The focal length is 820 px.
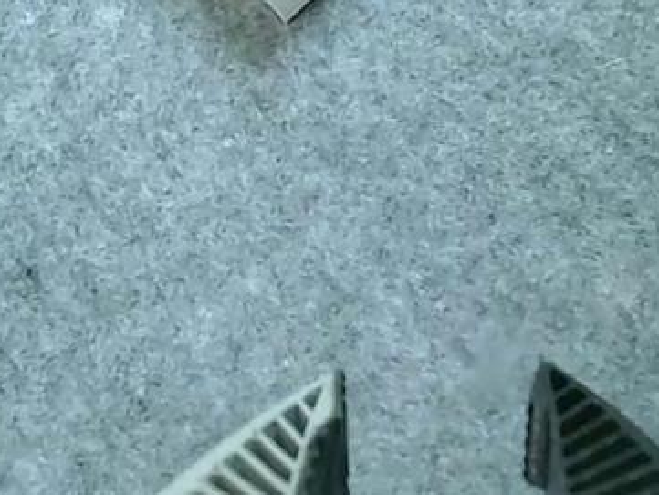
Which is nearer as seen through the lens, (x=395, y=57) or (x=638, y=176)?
(x=638, y=176)

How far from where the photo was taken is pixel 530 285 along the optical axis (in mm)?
209

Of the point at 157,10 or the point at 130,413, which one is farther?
the point at 157,10

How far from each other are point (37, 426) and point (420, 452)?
106mm

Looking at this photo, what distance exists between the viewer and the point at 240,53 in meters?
0.243

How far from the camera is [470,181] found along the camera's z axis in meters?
0.218

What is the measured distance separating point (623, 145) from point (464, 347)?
0.067 m

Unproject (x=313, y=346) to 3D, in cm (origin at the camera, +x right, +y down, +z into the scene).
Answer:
(-0.4, 2.6, 22.0)

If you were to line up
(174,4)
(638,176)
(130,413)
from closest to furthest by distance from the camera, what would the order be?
(638,176) → (130,413) → (174,4)

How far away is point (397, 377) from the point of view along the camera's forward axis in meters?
0.213

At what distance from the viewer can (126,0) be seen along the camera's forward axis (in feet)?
0.837

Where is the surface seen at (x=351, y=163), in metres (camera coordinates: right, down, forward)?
(0.006, -0.023, 0.228)

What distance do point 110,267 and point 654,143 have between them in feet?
0.499

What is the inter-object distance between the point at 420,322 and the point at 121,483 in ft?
0.297

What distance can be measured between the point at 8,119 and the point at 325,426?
7.10 inches

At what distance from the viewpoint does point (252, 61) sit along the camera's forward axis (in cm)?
24.1

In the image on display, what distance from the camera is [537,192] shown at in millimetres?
213

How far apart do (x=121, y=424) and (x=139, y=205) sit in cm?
6.1

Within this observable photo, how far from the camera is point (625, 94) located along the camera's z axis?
0.696ft

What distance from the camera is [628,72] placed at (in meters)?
0.213

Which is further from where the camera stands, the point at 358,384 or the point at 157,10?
the point at 157,10

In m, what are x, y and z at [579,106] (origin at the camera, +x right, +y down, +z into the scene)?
(0.066, -0.037, 0.215)

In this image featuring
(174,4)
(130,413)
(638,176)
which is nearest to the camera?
(638,176)
